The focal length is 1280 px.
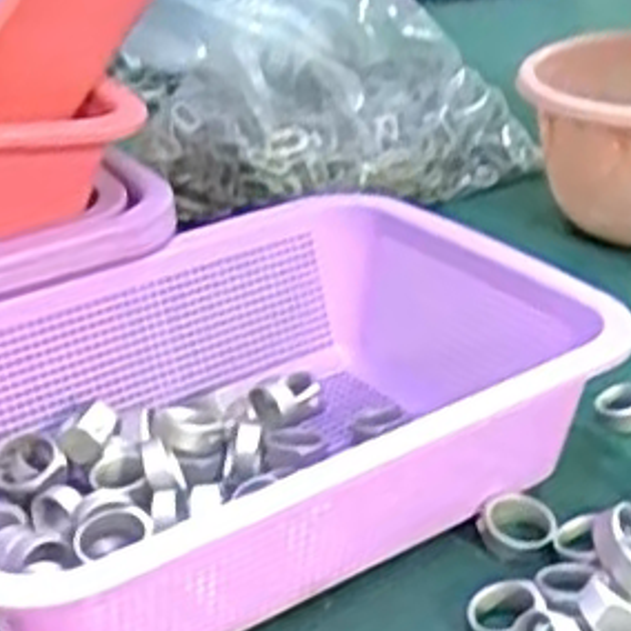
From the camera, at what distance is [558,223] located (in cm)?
75.2

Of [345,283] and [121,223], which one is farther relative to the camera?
[345,283]

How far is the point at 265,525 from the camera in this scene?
1.252 ft

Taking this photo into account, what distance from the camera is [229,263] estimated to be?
1.866 ft

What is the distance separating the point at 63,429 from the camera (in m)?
0.51

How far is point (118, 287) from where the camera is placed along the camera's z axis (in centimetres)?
54.1

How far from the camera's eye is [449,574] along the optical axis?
1.507ft

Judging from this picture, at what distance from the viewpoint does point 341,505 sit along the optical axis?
1.331 ft

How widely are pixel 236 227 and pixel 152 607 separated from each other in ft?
0.76

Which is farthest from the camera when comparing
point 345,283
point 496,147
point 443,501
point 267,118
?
point 496,147

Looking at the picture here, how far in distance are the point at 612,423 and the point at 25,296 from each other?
0.25 m

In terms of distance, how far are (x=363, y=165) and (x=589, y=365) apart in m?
0.31

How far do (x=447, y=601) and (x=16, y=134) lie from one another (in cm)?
23.7

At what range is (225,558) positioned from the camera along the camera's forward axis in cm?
38.2

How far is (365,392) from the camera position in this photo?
1.904ft

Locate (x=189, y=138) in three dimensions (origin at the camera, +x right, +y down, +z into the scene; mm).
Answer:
(-76, -107, 783)

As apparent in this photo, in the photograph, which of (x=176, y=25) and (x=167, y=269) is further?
(x=176, y=25)

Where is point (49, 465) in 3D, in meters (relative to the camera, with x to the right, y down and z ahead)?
(-0.102, 0.058, 0.492)

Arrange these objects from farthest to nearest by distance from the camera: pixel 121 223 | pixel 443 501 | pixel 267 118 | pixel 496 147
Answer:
pixel 496 147 → pixel 267 118 → pixel 121 223 → pixel 443 501

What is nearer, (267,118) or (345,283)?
(345,283)

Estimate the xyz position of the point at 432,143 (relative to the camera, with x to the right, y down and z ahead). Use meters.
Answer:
(0.069, -0.102, 0.761)

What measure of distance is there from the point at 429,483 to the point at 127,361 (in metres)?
0.17

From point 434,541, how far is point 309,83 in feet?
1.12
